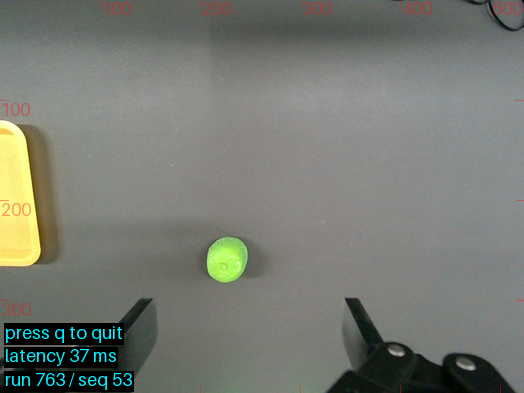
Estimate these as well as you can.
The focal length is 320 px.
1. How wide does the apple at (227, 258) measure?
7.2 cm
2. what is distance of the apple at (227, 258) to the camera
53.8 cm
